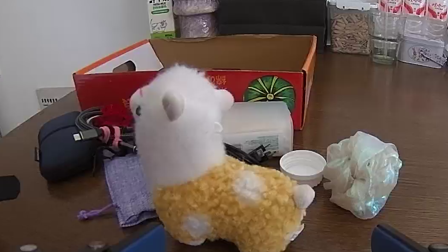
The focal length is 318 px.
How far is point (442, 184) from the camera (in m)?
0.276
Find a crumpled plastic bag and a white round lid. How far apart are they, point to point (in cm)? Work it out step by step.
Crumpled plastic bag: pixel (365, 173), depth ≈ 22.5 cm
White round lid: pixel (302, 167), depth ≈ 28.0 cm
Difference across the image ≈ 4.1 cm
Depth difference = 28.0 − 22.5 = 5.5 cm
Total distance = √(difference across the image² + depth difference²) = √(4.1² + 5.5²) = 6.9 cm
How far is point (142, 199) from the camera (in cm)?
25.0
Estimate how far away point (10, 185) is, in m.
0.182
